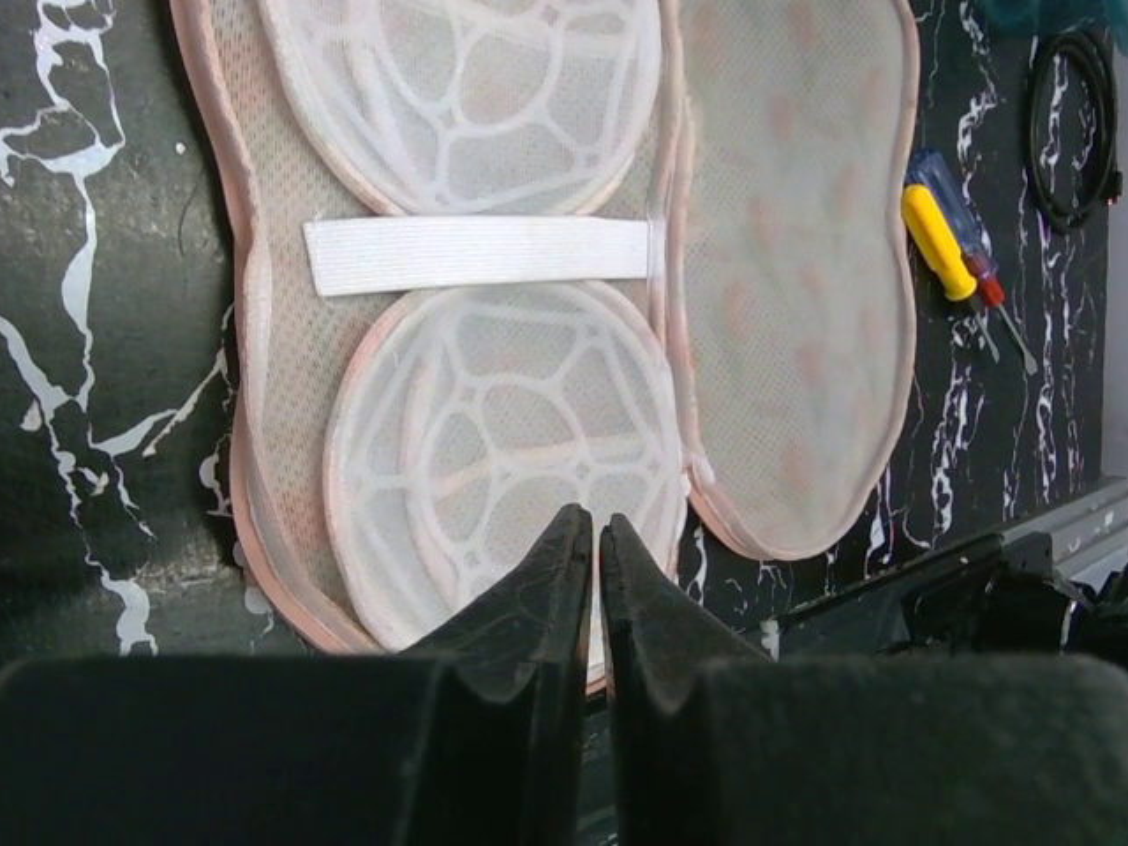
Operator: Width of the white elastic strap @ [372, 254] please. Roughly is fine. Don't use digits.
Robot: two centimetres
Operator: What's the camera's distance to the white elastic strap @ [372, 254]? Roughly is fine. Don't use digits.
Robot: twenty-three centimetres
